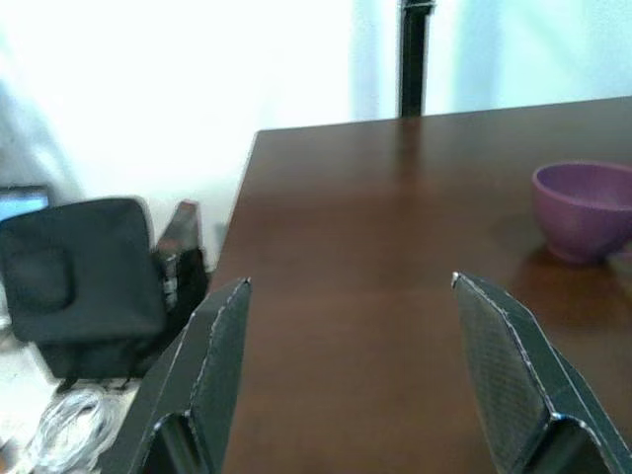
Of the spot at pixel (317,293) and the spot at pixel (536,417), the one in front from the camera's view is the spot at pixel (536,417).
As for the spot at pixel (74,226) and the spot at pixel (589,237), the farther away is the spot at pixel (74,226).
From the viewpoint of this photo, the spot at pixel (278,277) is 14.3 in away.
